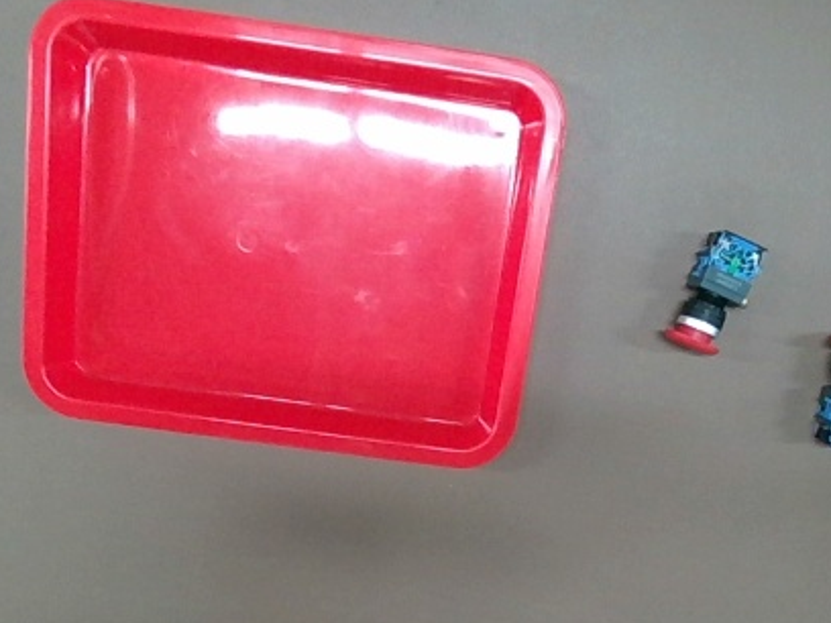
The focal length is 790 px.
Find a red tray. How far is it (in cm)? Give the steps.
Location: (286, 220)
Edges: (27, 198), (539, 274)
Size in pixels = √((539 - 27)² + (274 - 198)²) = 518 px
Physical size ≈ 32.9 cm
Depth = focal length · physical size / size in pixels = 790 · 32.9 / 518 = 50.2 cm
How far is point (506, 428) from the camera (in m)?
0.53
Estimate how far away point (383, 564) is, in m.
0.58
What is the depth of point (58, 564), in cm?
58.2
